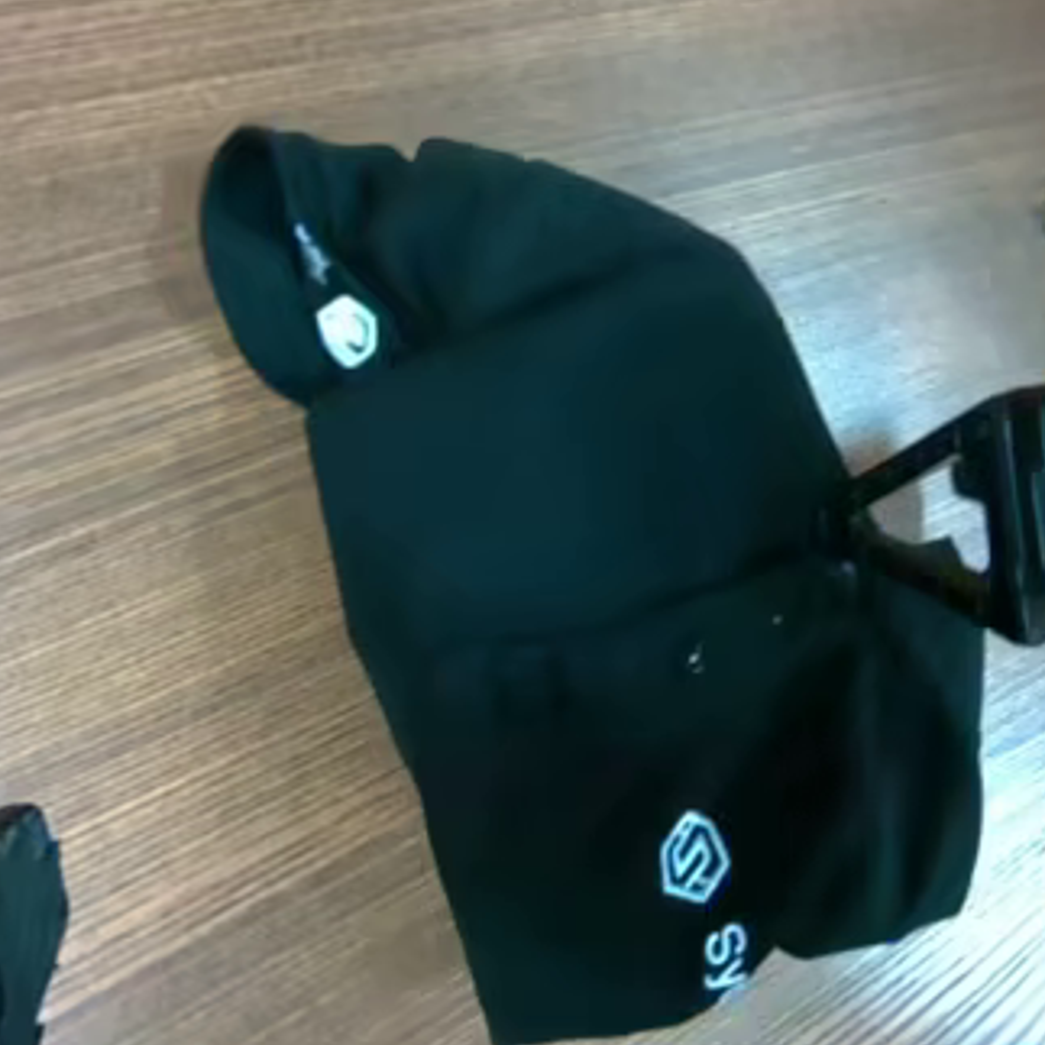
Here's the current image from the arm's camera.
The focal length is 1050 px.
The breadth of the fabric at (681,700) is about 14.6 centimeters.
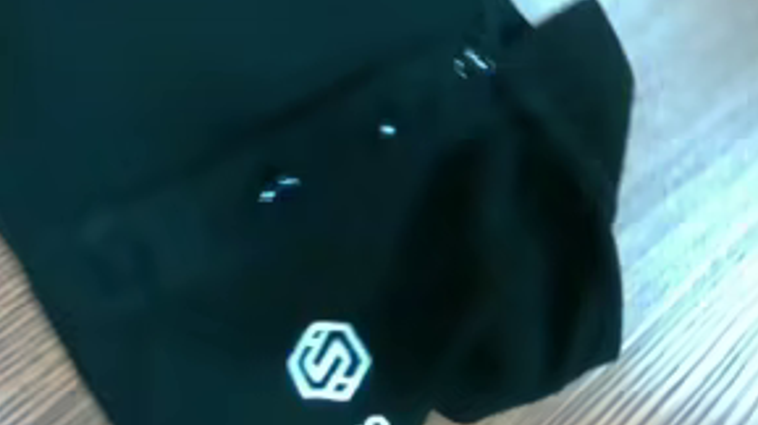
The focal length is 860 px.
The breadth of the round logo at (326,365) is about 2.2 centimeters.
